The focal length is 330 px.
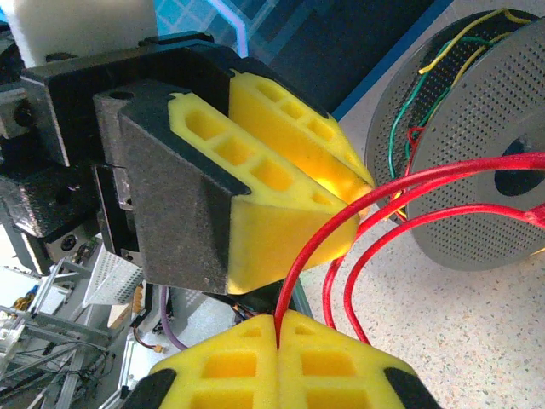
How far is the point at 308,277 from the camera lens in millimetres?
511

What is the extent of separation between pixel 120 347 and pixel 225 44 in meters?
3.079

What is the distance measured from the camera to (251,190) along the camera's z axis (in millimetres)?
80

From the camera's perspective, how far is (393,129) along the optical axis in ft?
0.890

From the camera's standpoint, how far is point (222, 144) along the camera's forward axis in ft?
0.289

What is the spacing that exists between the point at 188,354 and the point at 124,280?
0.912m

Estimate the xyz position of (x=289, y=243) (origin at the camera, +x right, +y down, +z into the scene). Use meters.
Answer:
(0.004, 0.009, 0.088)

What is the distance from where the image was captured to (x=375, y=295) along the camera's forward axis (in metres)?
0.409

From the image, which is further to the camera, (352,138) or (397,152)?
(352,138)

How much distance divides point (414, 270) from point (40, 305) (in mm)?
3679

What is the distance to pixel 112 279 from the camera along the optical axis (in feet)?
2.857

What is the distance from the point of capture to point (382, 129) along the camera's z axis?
273 mm

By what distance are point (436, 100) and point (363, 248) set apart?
0.802 feet

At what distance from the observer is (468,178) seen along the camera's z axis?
236mm

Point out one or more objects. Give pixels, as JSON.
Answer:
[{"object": "perforated spool", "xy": [477, 153]}]

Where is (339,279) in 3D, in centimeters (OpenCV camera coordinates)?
(9.1, 10.0, 46.3)

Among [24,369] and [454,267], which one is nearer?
[454,267]

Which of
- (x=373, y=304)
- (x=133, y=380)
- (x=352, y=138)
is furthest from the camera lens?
(x=133, y=380)
